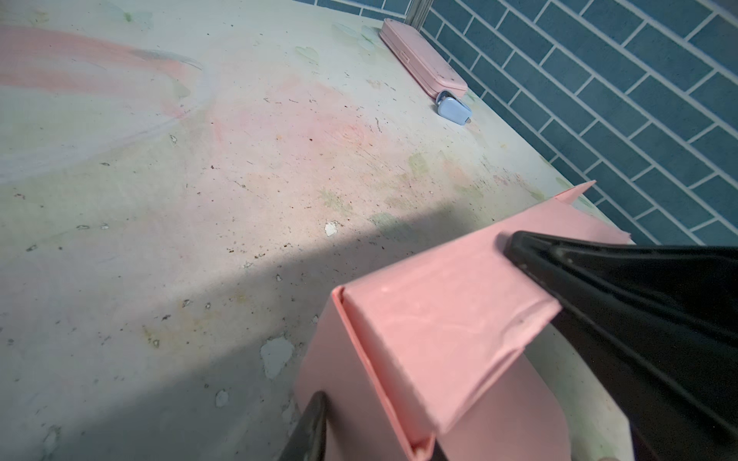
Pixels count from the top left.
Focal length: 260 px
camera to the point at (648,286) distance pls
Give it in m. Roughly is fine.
About 0.09 m.
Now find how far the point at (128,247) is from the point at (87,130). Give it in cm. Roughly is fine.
Roughly 10 cm.
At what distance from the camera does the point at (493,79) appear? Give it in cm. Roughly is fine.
The point at (493,79) sits about 61 cm away.
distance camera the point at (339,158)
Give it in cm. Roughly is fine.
27 cm or so.
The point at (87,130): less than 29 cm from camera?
yes
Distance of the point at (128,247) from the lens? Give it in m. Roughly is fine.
Around 0.15 m.
